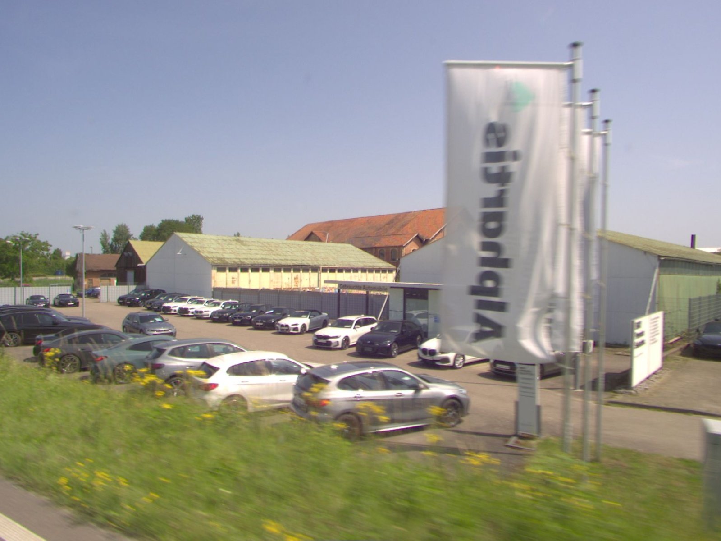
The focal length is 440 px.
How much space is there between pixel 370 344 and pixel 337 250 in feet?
155

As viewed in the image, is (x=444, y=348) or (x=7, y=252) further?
(x=7, y=252)

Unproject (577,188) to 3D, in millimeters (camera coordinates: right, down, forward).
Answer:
(3223, -1166, 6694)

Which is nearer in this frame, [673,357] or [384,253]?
[673,357]

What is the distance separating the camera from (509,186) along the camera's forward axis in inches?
216

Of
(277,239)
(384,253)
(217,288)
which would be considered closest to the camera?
(217,288)

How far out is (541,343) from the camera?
5.61 m

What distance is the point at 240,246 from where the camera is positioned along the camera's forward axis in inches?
2149

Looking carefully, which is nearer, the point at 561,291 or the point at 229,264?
the point at 561,291

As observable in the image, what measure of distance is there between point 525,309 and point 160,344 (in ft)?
35.4

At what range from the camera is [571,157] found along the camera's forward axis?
18.0ft

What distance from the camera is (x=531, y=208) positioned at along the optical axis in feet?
17.8

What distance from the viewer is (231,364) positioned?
10653mm

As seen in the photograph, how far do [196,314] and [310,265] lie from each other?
19620 mm

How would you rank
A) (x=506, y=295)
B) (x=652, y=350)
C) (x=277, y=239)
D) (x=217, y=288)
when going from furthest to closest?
(x=277, y=239), (x=217, y=288), (x=652, y=350), (x=506, y=295)

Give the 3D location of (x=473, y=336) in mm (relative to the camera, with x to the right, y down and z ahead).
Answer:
(1461, 832, 5762)

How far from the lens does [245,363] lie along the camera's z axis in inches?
430

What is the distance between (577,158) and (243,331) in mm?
26380

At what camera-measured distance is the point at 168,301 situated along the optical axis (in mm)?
41608

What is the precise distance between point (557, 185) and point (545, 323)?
1.63 m

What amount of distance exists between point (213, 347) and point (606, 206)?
10622 millimetres

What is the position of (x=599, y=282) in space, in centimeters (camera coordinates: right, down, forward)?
(432, 22, 814)

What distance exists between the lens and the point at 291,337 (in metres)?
26.8
